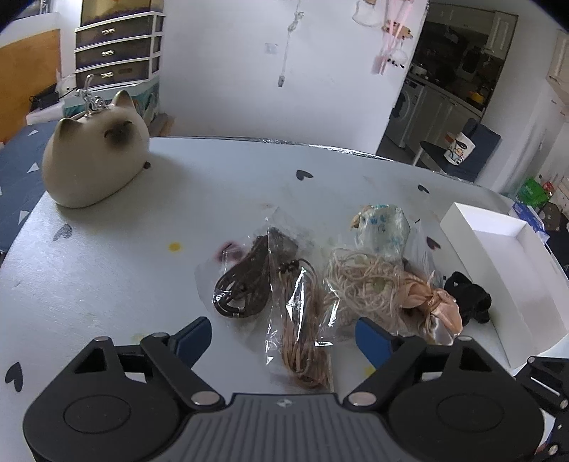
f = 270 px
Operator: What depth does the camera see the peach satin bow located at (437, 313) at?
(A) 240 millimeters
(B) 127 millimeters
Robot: (A)
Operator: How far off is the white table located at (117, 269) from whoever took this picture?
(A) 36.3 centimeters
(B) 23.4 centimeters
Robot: (B)
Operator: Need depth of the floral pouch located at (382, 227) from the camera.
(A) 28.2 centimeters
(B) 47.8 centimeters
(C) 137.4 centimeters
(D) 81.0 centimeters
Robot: (A)
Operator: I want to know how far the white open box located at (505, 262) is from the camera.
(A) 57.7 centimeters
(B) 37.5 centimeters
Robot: (B)
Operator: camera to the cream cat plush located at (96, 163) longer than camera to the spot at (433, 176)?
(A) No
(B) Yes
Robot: (A)
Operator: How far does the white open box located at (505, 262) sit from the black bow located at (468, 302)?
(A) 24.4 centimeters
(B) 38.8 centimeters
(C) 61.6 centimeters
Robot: (A)
